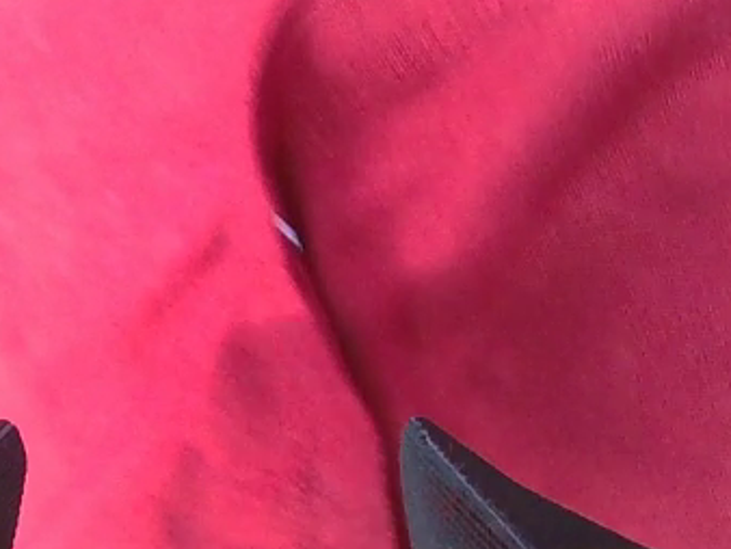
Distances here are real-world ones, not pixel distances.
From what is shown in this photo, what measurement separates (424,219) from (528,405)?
40mm

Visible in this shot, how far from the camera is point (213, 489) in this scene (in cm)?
19.8

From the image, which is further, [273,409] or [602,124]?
[273,409]

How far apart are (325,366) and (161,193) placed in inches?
2.12

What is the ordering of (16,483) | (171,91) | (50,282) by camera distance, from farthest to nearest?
(50,282) → (171,91) → (16,483)

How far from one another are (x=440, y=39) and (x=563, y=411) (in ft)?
0.233

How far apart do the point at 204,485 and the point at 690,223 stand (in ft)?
0.393

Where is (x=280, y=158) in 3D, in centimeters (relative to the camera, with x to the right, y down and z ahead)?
(-1.8, -2.4, 17.5)

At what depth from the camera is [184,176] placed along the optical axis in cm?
18.5

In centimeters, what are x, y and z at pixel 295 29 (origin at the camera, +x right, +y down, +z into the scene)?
(-1.4, -4.8, 16.9)

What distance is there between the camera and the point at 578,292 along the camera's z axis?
0.156m

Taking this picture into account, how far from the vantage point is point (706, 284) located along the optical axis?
0.485 feet

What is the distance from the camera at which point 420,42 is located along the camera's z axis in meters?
0.160

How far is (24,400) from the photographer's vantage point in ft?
0.718

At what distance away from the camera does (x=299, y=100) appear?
0.171 meters

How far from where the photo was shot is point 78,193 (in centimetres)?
19.8

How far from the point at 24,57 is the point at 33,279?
55 millimetres

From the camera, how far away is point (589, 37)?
0.481 ft

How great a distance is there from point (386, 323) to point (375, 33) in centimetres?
5.5

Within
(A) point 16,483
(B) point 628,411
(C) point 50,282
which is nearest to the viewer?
(A) point 16,483

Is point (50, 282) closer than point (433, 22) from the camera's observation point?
No

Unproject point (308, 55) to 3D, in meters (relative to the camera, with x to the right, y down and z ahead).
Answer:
(-0.012, -0.043, 0.169)

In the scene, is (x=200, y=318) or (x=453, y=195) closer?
(x=453, y=195)
